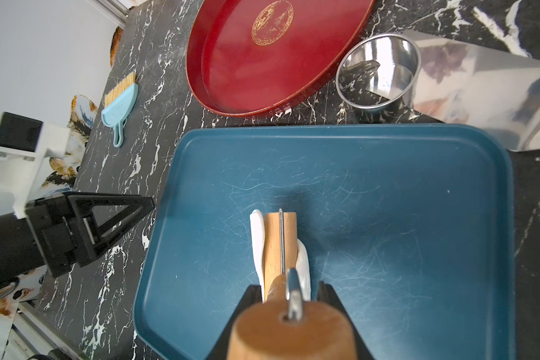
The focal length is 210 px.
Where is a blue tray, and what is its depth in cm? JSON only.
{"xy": [398, 195], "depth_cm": 18.6}
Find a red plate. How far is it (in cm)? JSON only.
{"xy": [271, 37], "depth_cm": 30.5}
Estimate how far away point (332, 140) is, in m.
0.226
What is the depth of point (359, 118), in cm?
22.0
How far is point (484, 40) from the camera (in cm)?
18.7
